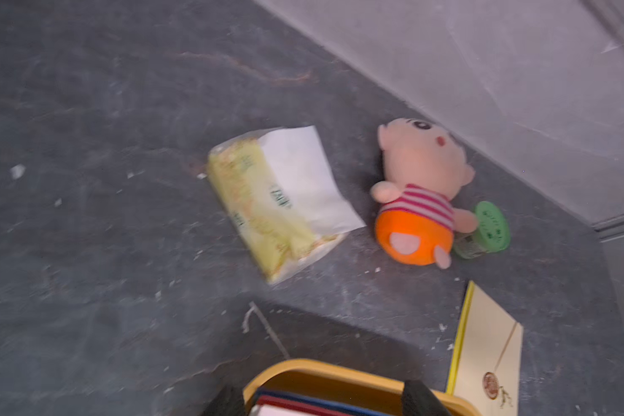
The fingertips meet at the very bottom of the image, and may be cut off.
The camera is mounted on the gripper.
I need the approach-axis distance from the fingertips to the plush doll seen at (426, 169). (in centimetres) Around 26.1 cm.
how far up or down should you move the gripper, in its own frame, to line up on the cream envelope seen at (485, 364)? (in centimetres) 21.4 cm down.
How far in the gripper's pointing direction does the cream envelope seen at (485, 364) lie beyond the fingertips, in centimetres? Around 20.1 cm.
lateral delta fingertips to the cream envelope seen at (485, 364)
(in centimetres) 21.3 cm to the right.
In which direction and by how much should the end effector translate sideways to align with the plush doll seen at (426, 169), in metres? 0.118 m to the right.
